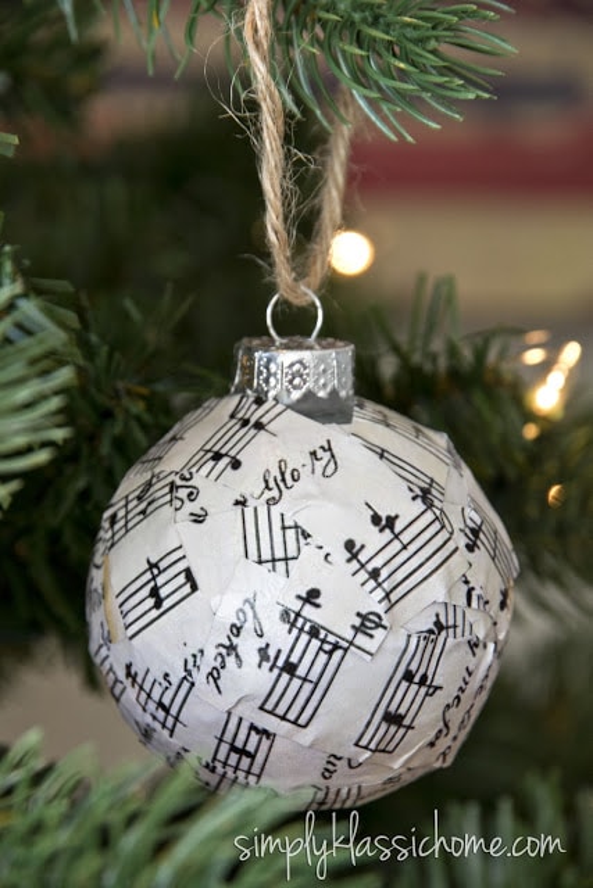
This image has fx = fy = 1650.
> Is the ornament metal loop at (317,322) nearer than 4.5 inches to the camera or not?
No.
> What's the depth of the spot at pixel (228,501) in this frame?
Approx. 9.7 inches.
> How far does the silver ornament cap at (299,372) lie from the point of view of this shot?
Approx. 10.2 inches.
> What is the true 3D distance from the ornament metal loop at (317,322) to the hanging ornament at (300,586)?
Approx. 2.1 inches.
> The spot at pixel (89,434) nearer to the lens than the spot at pixel (332,11)?
No.
> depth from camera for the hanging ornament at (300,586)
Approx. 9.5 inches.
